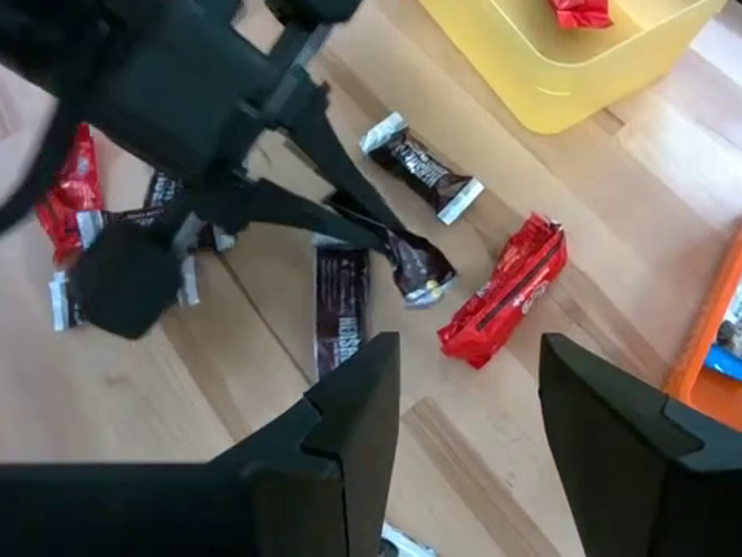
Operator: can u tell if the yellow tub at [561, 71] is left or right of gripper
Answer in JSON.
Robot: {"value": "right"}
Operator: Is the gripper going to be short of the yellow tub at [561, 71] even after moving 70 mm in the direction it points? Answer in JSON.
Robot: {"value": true}
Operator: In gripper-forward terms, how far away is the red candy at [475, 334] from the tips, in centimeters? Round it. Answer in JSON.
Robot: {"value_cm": 11}
